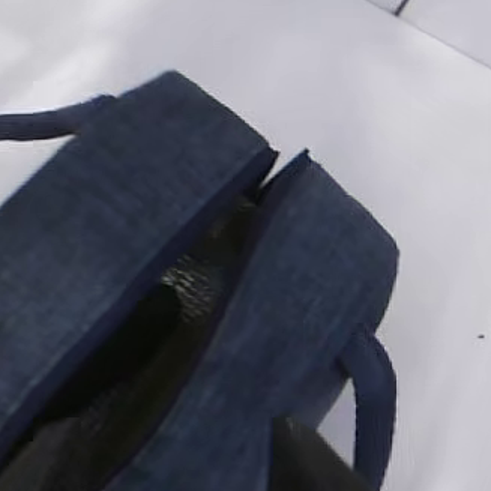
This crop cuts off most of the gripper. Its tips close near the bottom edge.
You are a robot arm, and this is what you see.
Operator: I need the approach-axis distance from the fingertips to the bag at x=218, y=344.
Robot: Approximately 12.1 cm
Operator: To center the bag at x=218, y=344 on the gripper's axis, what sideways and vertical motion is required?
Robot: 1.7 cm to the right and 3.7 cm down
